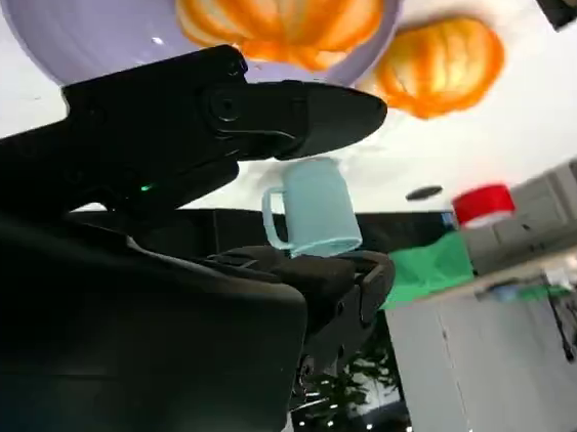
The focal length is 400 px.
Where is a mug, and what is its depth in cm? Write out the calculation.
Position in the image: (321, 220)
Endpoints: (264, 224), (350, 199)
Span in the image = sqrt((350 - 264)^2 + (224 - 199)^2) = 90 px
Actual span ≈ 9.3 cm
Distance from the camera = focal length * actual span / span in the image = 400 * 9.3 / 90 = 41.3 cm
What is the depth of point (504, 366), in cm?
240.1
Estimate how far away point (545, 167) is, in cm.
58.5
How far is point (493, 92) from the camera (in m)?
0.369
